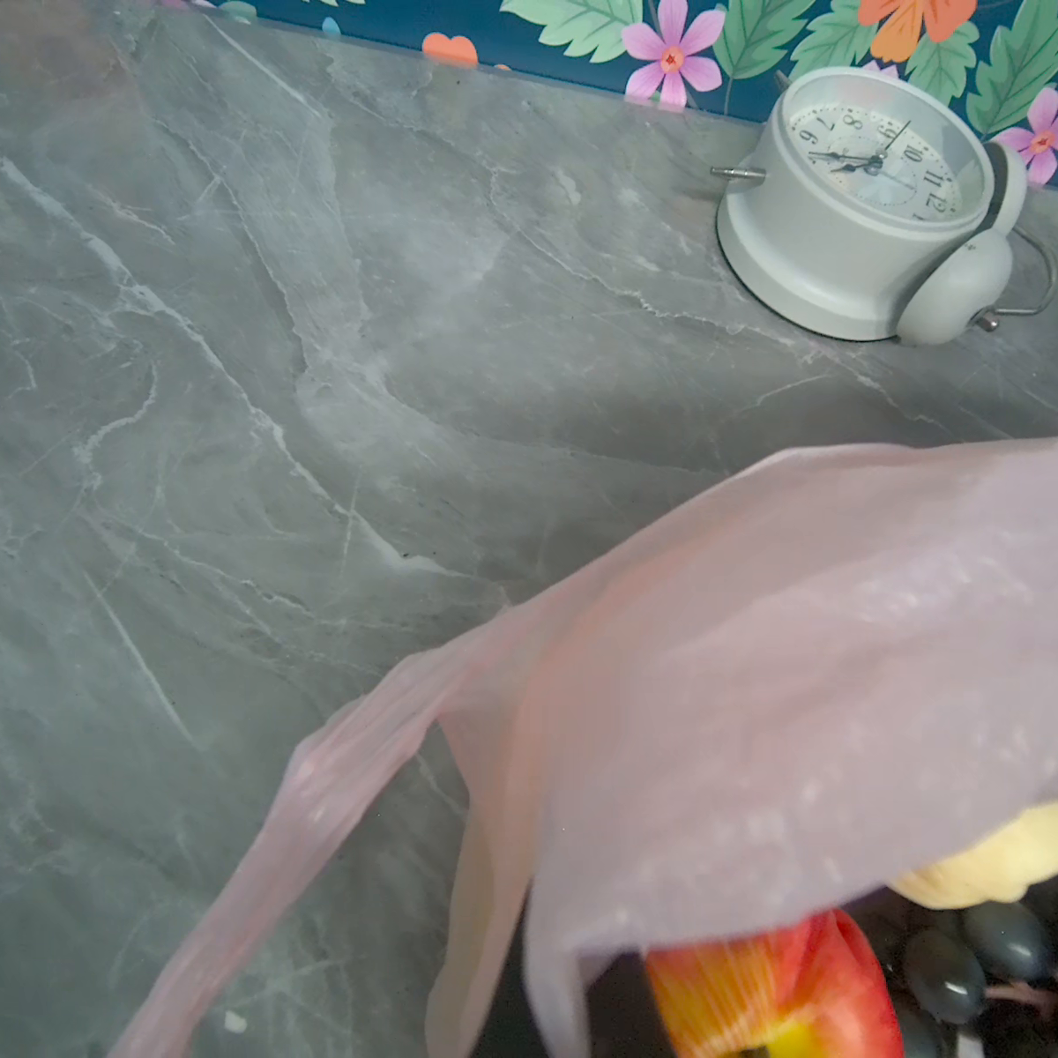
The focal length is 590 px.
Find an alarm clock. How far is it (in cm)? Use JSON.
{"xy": [854, 201], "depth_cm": 24.1}
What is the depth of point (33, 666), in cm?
17.5
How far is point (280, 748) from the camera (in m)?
0.176
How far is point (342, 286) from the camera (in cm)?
25.0
